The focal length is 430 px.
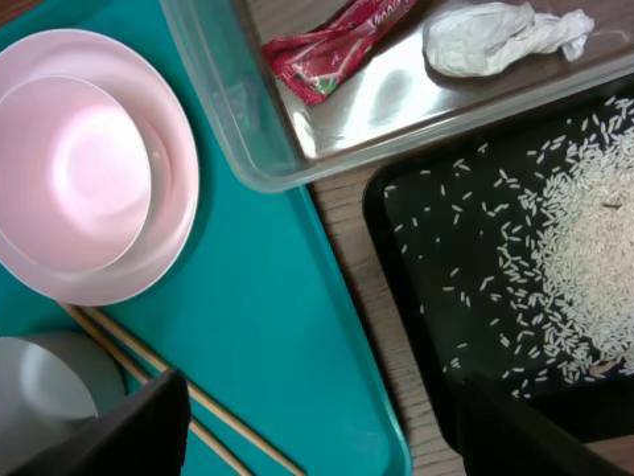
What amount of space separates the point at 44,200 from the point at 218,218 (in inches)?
5.10

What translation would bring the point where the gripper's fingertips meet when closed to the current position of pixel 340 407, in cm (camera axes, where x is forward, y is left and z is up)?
(21.0, -1.6, -8.6)

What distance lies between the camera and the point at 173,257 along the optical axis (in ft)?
0.939

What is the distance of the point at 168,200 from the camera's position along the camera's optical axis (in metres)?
0.289

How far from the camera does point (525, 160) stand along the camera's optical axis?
25.4cm

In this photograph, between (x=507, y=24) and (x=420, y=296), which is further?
(x=420, y=296)

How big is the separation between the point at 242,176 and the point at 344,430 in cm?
21.0

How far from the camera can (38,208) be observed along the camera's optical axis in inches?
12.02

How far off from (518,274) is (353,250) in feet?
0.343

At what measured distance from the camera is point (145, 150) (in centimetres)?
24.8

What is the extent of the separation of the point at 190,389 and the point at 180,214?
0.132 metres

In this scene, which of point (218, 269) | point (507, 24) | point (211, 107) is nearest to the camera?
point (211, 107)

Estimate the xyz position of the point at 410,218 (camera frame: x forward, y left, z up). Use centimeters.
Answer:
(27.3, -5.9, 1.2)

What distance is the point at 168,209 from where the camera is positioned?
0.291m

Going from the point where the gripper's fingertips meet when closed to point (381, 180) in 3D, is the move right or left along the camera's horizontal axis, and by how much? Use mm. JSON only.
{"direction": "right", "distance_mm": 40}

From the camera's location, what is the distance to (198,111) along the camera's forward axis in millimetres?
288

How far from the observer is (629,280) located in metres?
0.252

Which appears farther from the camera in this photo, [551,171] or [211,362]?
[211,362]

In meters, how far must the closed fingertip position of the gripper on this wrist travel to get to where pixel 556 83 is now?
0.151

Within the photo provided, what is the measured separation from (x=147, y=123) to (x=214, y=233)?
0.281 feet

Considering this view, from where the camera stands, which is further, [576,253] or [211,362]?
[211,362]

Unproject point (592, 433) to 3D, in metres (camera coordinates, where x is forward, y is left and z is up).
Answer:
(0.243, -0.158, -0.112)

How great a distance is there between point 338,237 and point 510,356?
13.5 centimetres

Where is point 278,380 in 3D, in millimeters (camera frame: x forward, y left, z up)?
(310, 28, -103)

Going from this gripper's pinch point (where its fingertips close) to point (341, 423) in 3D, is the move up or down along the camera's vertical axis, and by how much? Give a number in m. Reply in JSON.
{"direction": "down", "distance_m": 0.098}

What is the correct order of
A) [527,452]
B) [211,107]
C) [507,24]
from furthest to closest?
[507,24] → [211,107] → [527,452]

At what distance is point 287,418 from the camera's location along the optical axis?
0.314m
